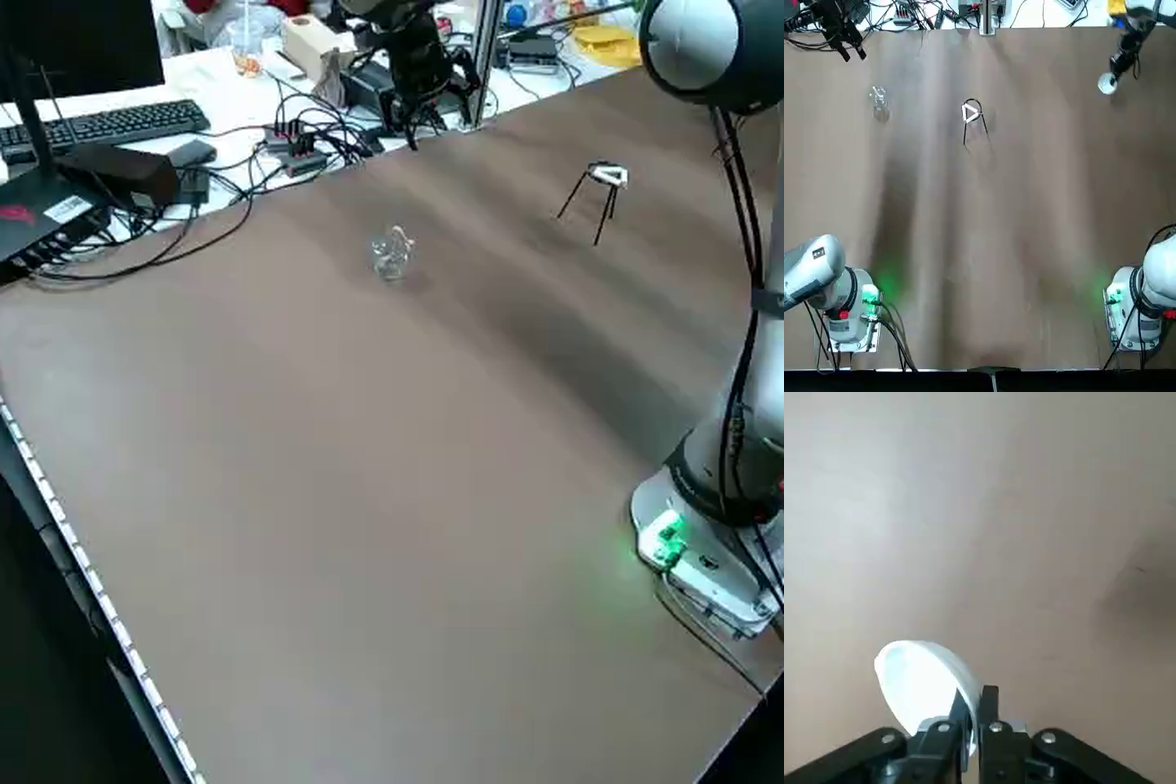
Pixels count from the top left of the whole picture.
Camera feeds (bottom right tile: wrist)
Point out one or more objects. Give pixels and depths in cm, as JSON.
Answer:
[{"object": "crucible", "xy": [923, 683], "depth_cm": 17.4}]

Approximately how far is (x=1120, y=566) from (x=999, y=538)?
0.354 ft

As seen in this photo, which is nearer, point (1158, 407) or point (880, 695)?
point (1158, 407)

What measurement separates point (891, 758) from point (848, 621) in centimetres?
30.4

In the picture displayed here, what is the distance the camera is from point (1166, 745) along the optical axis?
302 millimetres

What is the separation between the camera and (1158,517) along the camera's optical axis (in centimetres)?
24.2

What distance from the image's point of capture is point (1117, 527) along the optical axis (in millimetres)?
253

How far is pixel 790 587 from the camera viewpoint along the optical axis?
15.16 inches

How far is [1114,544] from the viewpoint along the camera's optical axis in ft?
0.848

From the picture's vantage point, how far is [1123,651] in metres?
0.286

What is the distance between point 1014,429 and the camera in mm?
254

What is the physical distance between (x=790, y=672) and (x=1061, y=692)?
35.7 cm

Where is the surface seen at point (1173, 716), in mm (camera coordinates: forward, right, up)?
(291, 185, -123)

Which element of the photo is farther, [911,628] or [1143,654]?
[911,628]

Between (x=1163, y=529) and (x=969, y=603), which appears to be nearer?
(x=1163, y=529)

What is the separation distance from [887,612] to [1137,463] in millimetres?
279

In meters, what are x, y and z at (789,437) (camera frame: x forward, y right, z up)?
(0.320, -0.187, 0.148)

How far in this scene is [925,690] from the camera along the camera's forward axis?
175 millimetres
